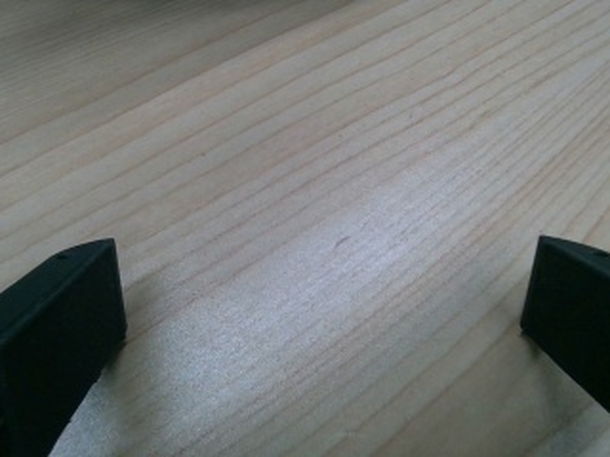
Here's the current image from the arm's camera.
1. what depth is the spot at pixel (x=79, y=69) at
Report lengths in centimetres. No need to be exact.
The spot at pixel (x=79, y=69) lies at roughly 15 cm from the camera.
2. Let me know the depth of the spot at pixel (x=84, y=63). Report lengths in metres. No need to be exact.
Along the camera's viewing axis, the spot at pixel (x=84, y=63) is 0.15 m out.
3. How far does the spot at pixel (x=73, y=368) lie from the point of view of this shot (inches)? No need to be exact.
The depth of the spot at pixel (x=73, y=368) is 3 in.
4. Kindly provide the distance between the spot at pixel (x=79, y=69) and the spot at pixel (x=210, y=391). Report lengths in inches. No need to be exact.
As the crow flies, the spot at pixel (x=79, y=69) to the spot at pixel (x=210, y=391) is 5 in.
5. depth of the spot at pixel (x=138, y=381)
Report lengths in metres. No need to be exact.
The camera is separated from the spot at pixel (x=138, y=381) by 0.10 m.
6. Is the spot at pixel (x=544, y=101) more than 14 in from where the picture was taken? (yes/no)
no
